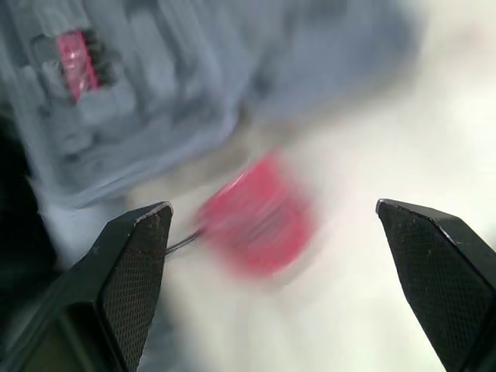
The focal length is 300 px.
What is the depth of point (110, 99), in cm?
18.8
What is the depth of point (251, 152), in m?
0.187
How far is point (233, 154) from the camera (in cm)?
18.2
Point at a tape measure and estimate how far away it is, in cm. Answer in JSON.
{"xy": [256, 224], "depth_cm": 17.0}
